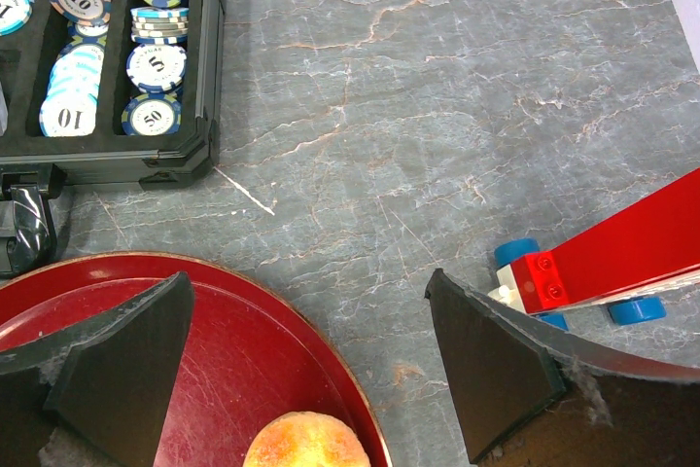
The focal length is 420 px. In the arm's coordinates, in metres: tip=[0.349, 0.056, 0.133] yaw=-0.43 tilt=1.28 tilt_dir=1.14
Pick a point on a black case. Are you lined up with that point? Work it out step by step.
Black case: pixel (17, 167)
Where the gripper would land if lowered straight down: (307, 329)
Gap right in the picture ≈ -0.172 m
Gap up in the picture ≈ 0.088 m
Picture right, in the arm's axes = (cos(yaw), sin(yaw)) = (cos(-0.43), sin(-0.43)) = (0.909, -0.417)
Picture up, in the arm's axes = (-sin(yaw), cos(yaw)) = (0.417, 0.909)
Move = gap right · picture right + gap up · picture up = -0.172 · (0.909, -0.417) + 0.088 · (0.417, 0.909) = (-0.120, 0.152) m
Goal = tip + move = (0.349, 0.056) + (-0.120, 0.152) = (0.229, 0.208) m
Distance to move = √((-0.120)² + 0.152²) = 0.194 m
Lined up (within 0.02 m)? 0.194 ≥ 0.02, so no
